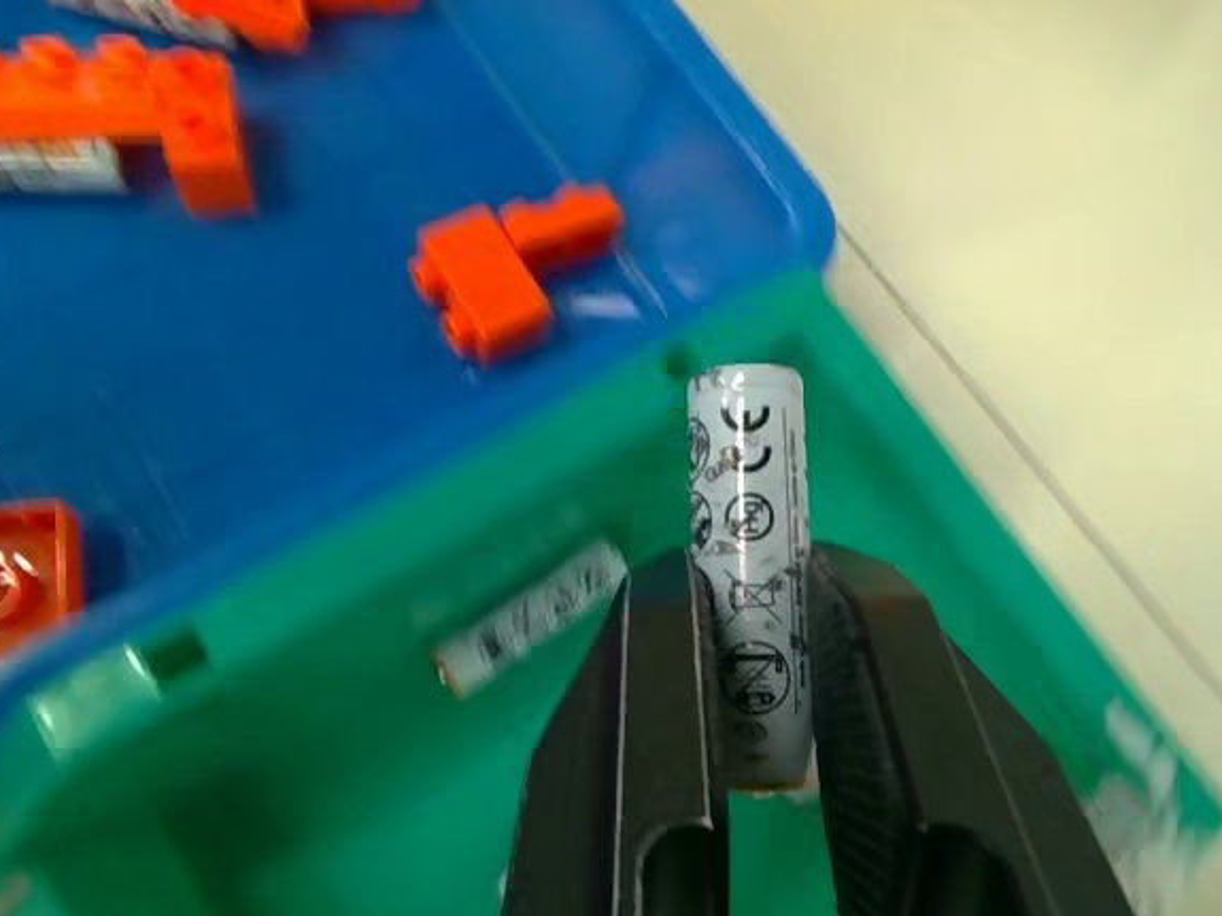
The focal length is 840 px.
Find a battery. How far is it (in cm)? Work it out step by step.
Position in the image: (749, 458)
Endpoints: (746, 366), (755, 789)
Span in pixels = √((755 - 746)² + (789 - 366)²) = 423 px
Actual span ≈ 4.5 cm
Distance from the camera = focal length · actual span / span in pixels = 840 · 4.5 / 423 = 8.9 cm
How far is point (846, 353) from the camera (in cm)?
15.2
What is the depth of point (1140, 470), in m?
0.244
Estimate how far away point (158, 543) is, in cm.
17.5
